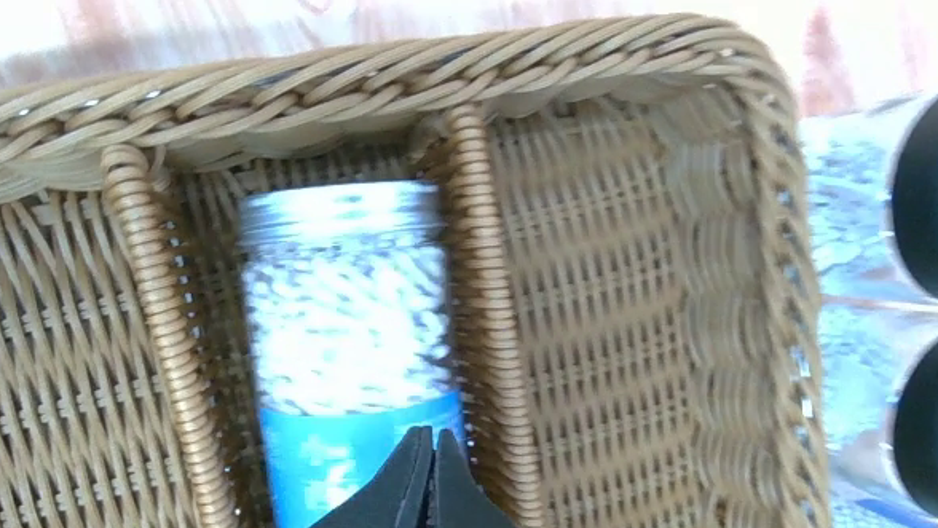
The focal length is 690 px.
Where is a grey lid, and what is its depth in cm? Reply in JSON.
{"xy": [331, 212], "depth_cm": 17.4}
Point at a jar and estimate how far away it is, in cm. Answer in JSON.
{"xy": [343, 254], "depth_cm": 17.7}
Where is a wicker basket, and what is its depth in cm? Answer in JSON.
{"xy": [19, 382], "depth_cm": 21.1}
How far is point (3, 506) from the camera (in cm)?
21.4
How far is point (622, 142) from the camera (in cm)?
24.6
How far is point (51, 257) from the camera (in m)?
0.208
